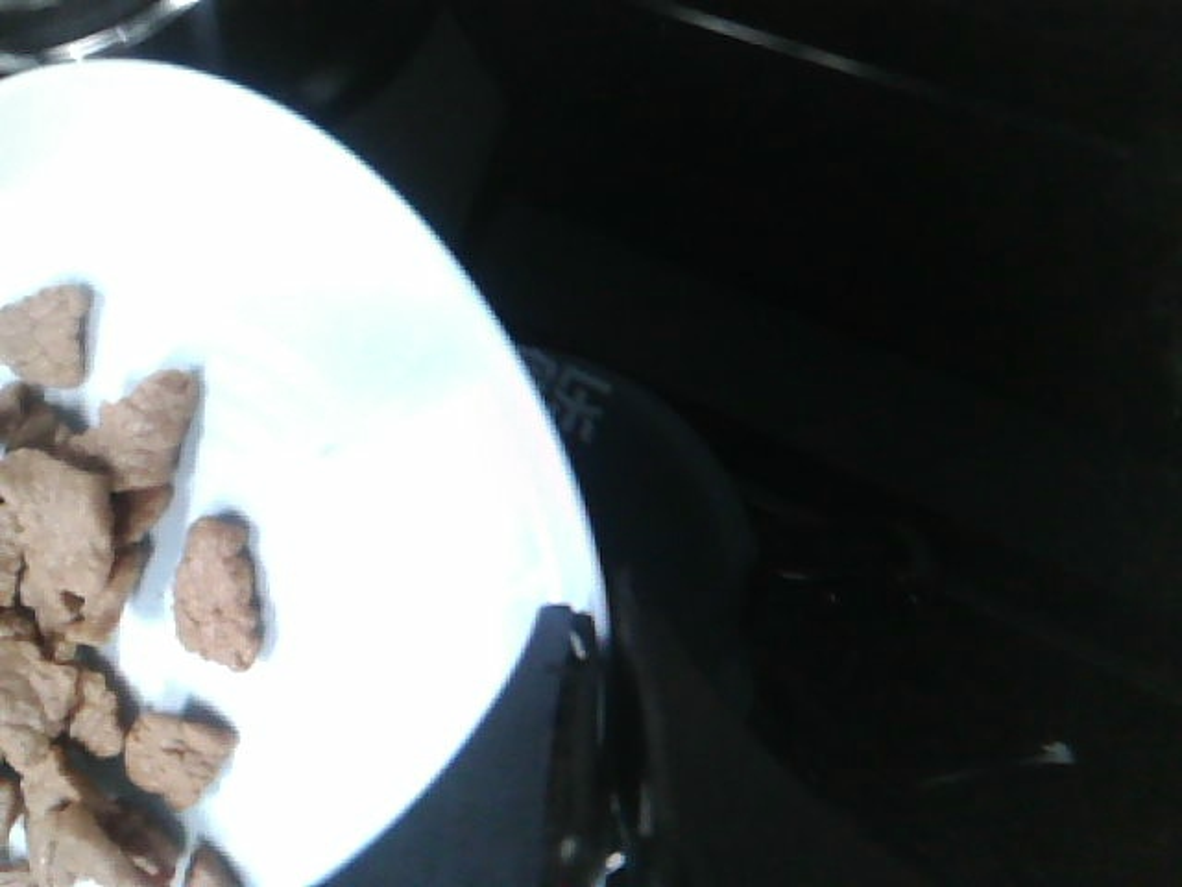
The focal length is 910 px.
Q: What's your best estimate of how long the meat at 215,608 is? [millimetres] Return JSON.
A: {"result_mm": 23}
